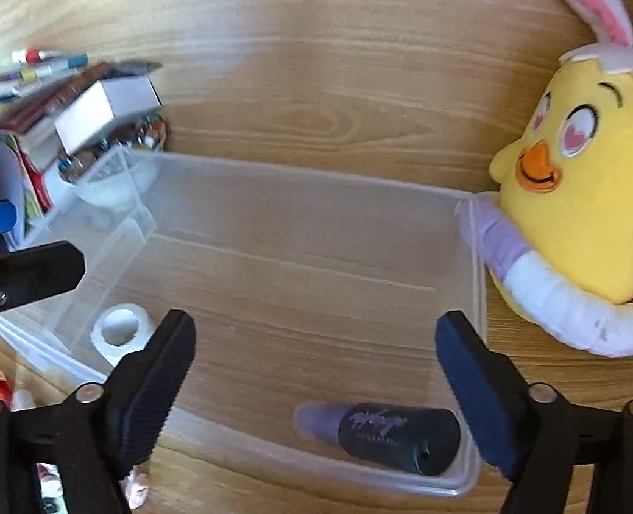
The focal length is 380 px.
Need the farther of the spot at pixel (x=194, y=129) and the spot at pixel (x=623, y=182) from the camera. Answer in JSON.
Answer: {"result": "spot at pixel (x=194, y=129)"}
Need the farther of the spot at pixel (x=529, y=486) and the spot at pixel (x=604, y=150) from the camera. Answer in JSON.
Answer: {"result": "spot at pixel (x=604, y=150)"}
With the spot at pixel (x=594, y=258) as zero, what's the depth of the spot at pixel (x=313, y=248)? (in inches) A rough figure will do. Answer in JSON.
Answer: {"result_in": 5}
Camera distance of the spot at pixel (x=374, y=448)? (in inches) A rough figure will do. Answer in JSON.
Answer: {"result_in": 5}
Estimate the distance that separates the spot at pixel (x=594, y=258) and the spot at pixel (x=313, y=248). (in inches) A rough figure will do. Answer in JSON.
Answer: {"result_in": 7}
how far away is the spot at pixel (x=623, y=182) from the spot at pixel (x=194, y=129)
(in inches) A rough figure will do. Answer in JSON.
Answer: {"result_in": 13}
